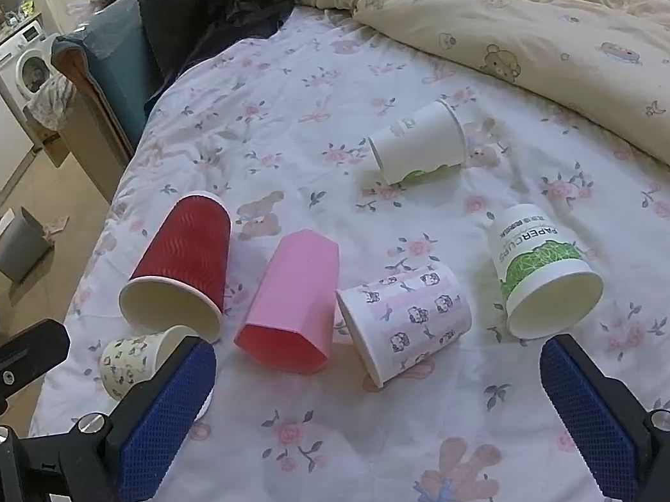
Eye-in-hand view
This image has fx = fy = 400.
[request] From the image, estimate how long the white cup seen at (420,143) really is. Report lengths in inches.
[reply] 3.3in
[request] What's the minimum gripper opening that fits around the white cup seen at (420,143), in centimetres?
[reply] 5.6cm
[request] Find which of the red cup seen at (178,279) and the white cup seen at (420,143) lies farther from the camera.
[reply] the white cup
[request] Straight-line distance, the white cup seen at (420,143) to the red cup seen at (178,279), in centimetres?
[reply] 23.7cm
